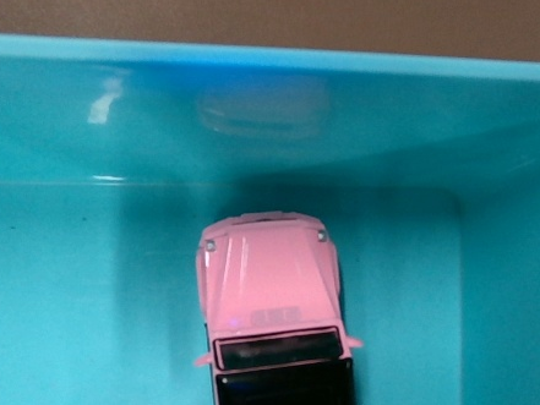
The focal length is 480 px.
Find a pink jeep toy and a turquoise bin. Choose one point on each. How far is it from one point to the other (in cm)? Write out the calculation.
Pink jeep toy: pixel (279, 357), depth ≈ 15.5 cm
Turquoise bin: pixel (497, 201), depth ≈ 19.9 cm
Offset across the image ≈ 10.7 cm
Depth offset = 19.9 - 15.5 = 4.4 cm
Straight-line distance = sqrt(offset across the image^2 + depth offset^2) = sqrt(10.7^2 + 4.4^2) = 11.6 cm
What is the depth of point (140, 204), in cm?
19.9
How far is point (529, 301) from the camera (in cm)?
18.1
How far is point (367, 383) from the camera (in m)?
0.215
